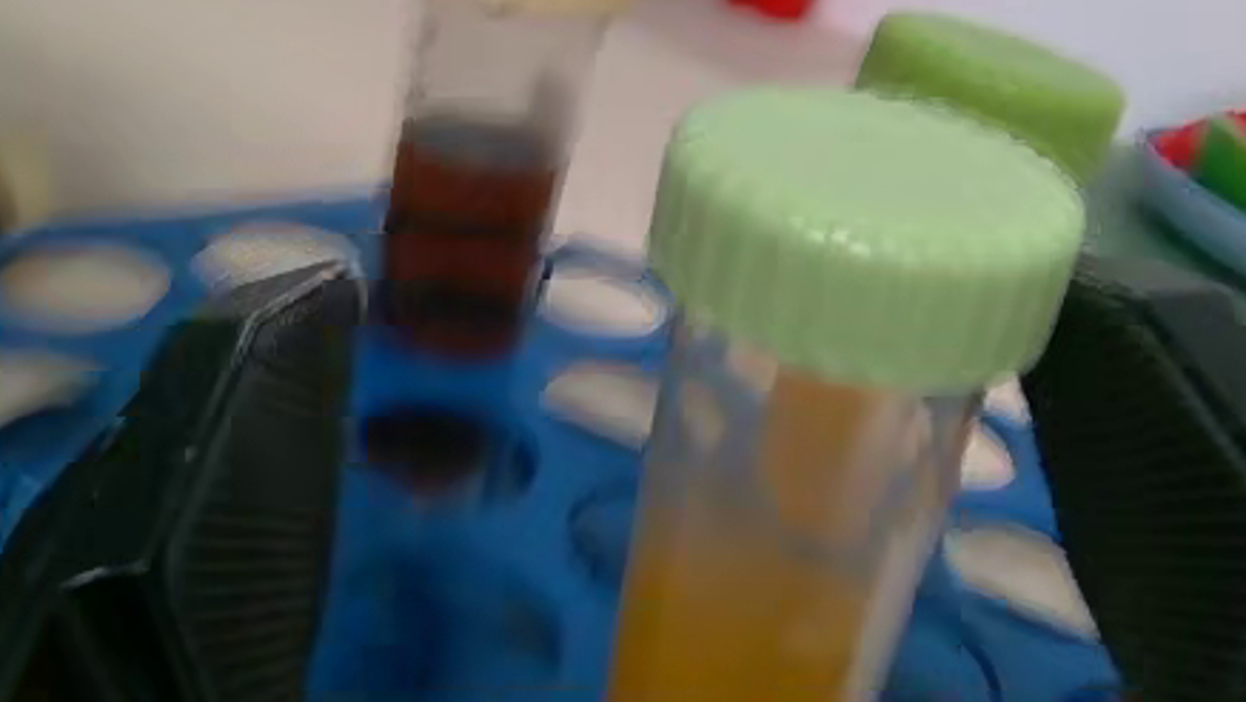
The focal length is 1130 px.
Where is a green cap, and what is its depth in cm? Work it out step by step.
Location: (871, 238)
Edge pixels: (655, 201), (1068, 274)
Apparent size = sqrt((1068 - 655)**2 + (274 - 201)**2) = 419 px
Real size ~ 3.1 cm
Distance from the camera = focal length * real size / apparent size = 1130 * 3.1 / 419 = 8.4 cm
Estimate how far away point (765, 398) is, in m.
0.09
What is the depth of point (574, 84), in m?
0.17
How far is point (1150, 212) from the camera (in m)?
0.47
